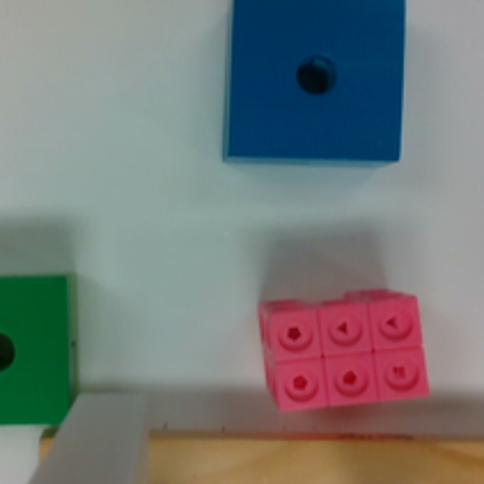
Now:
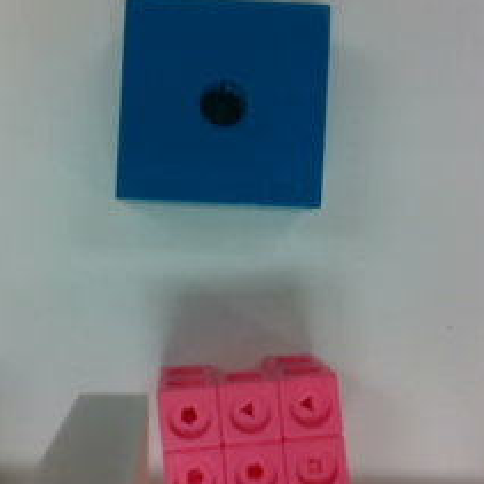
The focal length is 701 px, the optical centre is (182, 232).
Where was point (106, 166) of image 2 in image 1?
[210, 133]
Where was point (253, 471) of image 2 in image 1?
[348, 377]
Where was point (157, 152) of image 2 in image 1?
[261, 118]
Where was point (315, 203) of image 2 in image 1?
[395, 157]
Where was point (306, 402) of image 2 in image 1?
[391, 321]
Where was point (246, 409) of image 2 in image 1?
[341, 327]
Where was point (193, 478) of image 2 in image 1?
[299, 383]
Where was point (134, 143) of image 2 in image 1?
[242, 110]
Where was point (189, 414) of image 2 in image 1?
[294, 332]
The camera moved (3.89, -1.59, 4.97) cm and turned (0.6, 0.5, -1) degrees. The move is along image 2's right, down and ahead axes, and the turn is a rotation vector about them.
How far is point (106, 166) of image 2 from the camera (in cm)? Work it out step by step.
In image 1: (210, 133)
Lens distortion: small
With the camera's turn undone = (210, 133) rotated by (-0.6, -0.5, 1) degrees = (205, 141)
Parallax in x = 205 - 106 = 99 px
Pixels from centre = 205 - 182 = 23 px
Depth = (focal length × move right - pixels from centre × move ahead) / parallax = (701 × 3.89 - 23 × 4.97) / 99 = (2726.89 - 114.31) / 99 = 2612.58 / 99 = 26.4 cm
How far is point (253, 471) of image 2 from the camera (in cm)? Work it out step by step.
In image 1: (348, 377)
Lens distortion: small
With the camera's turn undone = (348, 377) rotated by (-0.6, -0.5, 1) degrees = (339, 387)
Parallax in x = 339 - 253 = 86 px
Pixels from centre = 339 - 182 = 157 px
Depth = (focal length × move right - pixels from centre × move ahead) / parallax = (701 × 3.89 - 157 × 4.97) / 86 = (2726.89 - 780.29) / 86 = 1946.6 / 86 = 22.6 cm
